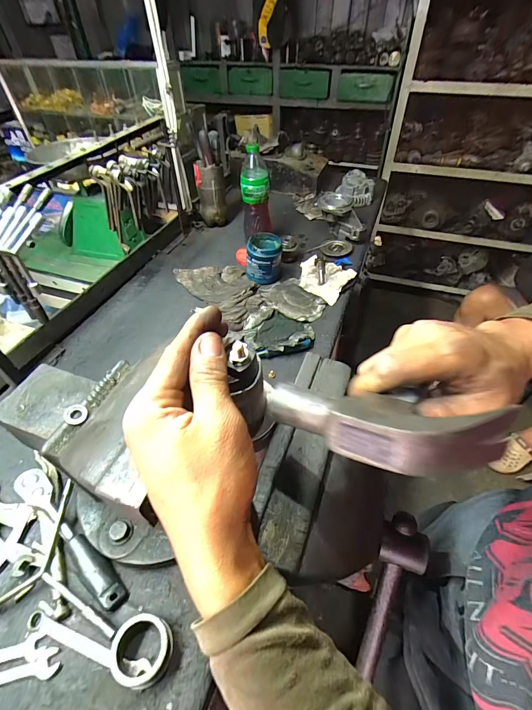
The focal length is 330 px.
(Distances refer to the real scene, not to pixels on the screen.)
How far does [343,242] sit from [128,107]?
818 mm

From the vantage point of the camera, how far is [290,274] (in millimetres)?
933

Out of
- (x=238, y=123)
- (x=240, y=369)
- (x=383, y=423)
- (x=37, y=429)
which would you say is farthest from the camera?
(x=238, y=123)

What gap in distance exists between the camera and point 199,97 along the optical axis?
200.0 centimetres

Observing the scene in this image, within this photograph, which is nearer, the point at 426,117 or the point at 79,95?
the point at 79,95

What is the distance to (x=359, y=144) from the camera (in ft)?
6.57

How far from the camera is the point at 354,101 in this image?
178.9 cm

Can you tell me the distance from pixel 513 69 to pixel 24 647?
2.26 meters

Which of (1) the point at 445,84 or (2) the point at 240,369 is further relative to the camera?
(1) the point at 445,84

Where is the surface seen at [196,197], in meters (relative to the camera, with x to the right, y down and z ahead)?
(-0.232, -0.525, 1.097)

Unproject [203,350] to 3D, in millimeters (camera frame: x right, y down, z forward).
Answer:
(-40, -3, 214)

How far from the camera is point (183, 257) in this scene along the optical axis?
0.99m

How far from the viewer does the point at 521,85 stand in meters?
1.36

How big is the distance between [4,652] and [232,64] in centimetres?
258.9

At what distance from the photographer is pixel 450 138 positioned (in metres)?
1.65

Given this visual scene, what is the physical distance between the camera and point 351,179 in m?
1.23

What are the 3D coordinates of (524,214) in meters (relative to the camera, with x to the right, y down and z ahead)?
(1.426, -0.774, 1.818)

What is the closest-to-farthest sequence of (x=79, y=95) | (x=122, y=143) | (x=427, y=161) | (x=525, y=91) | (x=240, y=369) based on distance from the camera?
(x=240, y=369) → (x=122, y=143) → (x=79, y=95) → (x=525, y=91) → (x=427, y=161)

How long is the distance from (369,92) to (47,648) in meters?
2.34

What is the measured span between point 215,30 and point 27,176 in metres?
2.36

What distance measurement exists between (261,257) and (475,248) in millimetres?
1748

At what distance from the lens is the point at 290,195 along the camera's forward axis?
1.26 metres

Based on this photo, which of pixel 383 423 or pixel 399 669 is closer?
pixel 383 423
